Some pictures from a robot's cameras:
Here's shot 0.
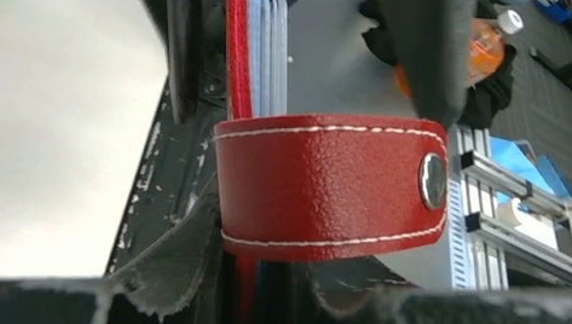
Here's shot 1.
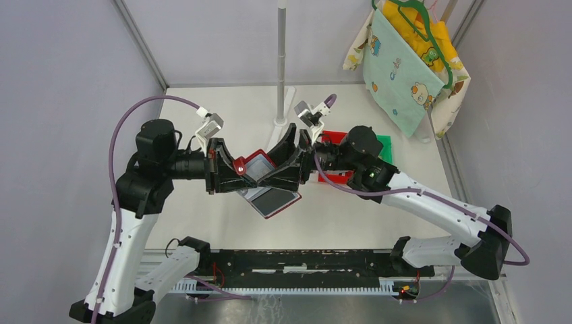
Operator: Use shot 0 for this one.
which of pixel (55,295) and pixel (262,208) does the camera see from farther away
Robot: Pixel (262,208)
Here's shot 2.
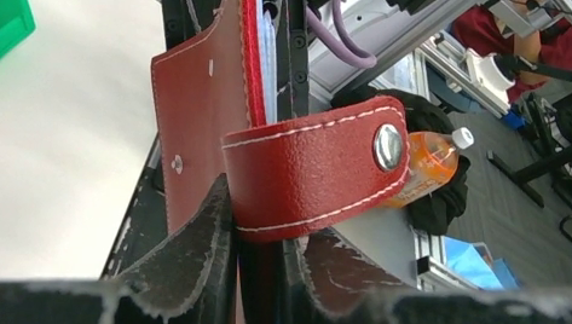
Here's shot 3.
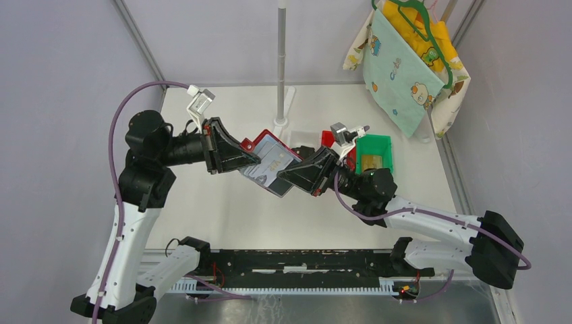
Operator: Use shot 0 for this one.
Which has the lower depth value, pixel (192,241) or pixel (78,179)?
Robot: Pixel (192,241)
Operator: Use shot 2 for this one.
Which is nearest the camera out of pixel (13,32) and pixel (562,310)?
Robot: Pixel (562,310)
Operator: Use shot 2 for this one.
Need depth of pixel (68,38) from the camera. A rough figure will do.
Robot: 66 centimetres
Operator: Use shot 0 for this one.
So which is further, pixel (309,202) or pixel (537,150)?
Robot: Pixel (537,150)
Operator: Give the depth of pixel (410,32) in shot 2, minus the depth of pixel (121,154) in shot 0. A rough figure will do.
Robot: 35 centimetres
